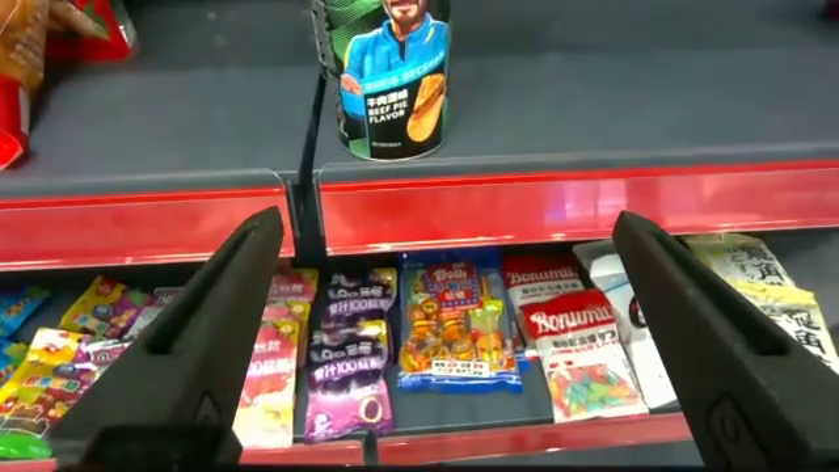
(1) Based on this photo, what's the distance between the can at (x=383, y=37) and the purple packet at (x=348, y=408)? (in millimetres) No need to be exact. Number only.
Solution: 461
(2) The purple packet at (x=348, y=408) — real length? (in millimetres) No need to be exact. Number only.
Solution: 140
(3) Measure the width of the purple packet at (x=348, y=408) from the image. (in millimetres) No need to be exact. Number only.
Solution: 96
